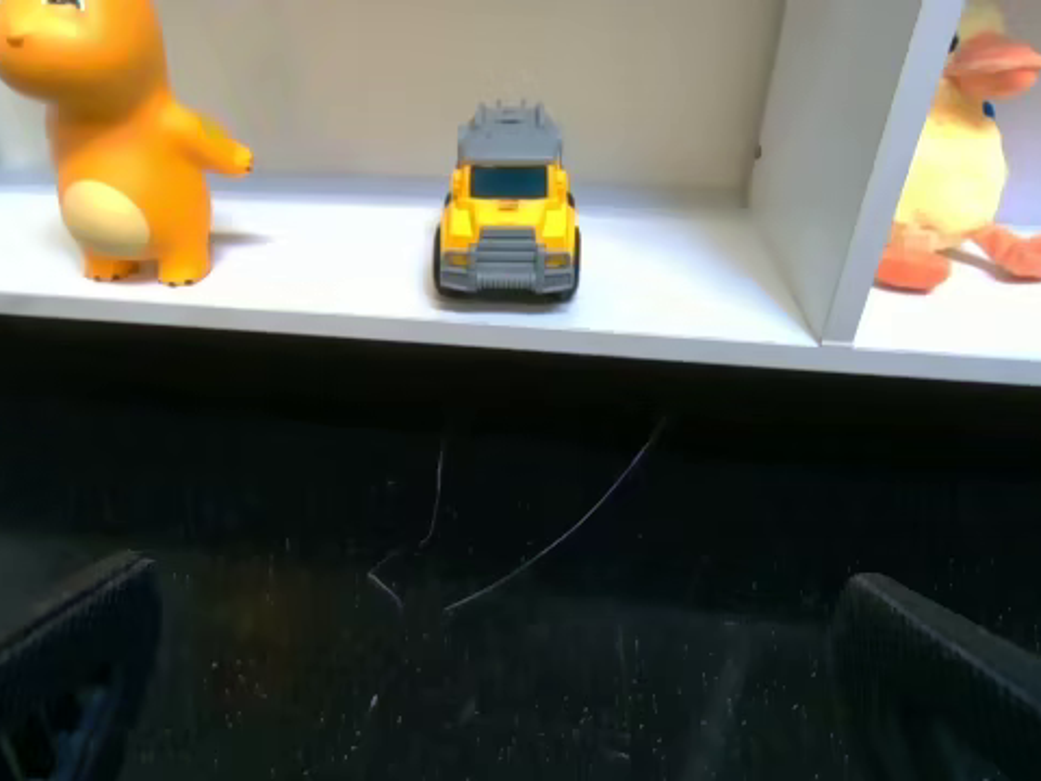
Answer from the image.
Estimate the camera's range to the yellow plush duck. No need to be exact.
318 mm

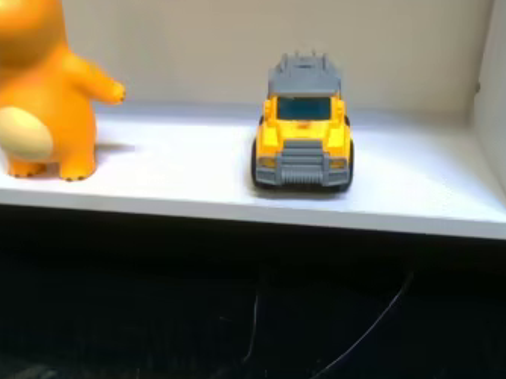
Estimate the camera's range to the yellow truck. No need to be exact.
280 mm

